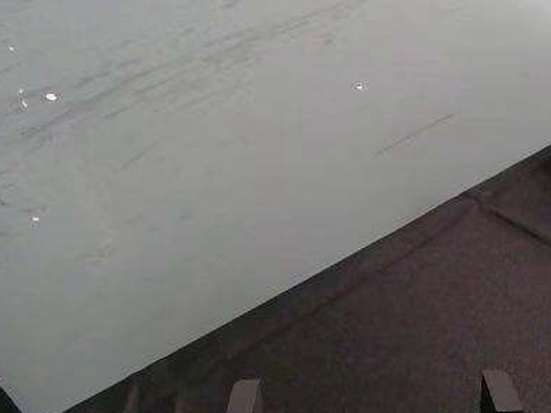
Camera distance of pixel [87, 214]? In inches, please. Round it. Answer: 27 in, roughly.
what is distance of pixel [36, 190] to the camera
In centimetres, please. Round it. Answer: The depth is 66 cm.
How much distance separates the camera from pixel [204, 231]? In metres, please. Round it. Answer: Roughly 0.71 m.
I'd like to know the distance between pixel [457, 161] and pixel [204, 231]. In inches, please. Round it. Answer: My estimate is 14 in.
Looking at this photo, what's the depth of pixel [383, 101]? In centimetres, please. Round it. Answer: Roughly 69 cm from the viewpoint.
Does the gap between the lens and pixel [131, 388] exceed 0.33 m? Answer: Yes
